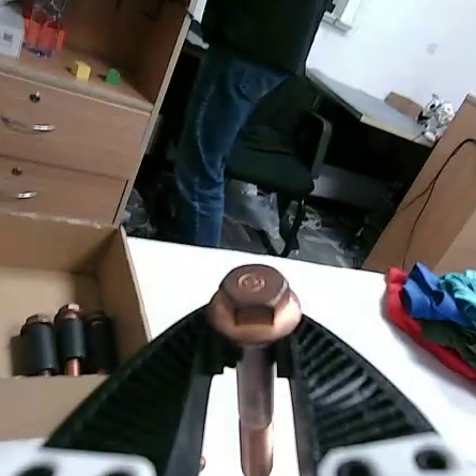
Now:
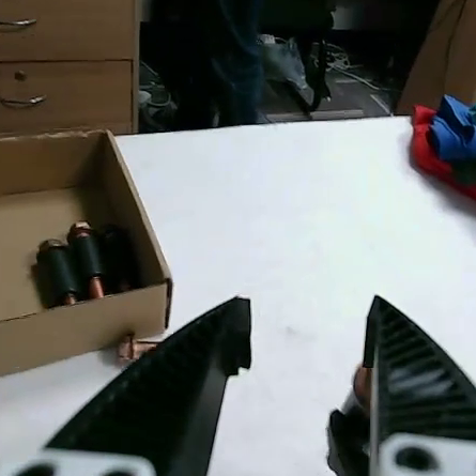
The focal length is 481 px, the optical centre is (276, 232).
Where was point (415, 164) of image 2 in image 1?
[386, 317]
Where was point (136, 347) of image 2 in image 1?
hidden
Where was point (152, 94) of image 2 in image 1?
[132, 214]
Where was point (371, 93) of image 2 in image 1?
[337, 255]
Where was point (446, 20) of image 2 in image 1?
[411, 206]
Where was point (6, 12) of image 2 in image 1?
[26, 115]
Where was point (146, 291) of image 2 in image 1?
hidden
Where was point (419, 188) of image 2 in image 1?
[389, 339]
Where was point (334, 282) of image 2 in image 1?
hidden
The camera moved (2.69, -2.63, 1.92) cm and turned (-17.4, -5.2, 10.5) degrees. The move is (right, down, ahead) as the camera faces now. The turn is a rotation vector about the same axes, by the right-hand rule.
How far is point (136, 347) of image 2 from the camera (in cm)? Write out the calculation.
Match in image 1: hidden, so can't triangulate
Depth by eye ≈ 29.7 cm
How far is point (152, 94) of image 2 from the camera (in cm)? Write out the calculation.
Match in image 1: (132, 214)
Lens distortion: small
Without the rotation = (132, 214) rotated by (17.4, 5.2, -10.5) degrees = (158, 88)
Shift in x = 158 − 152 = 6 px, too small to triangulate
Depth by eye ≈ 195.8 cm
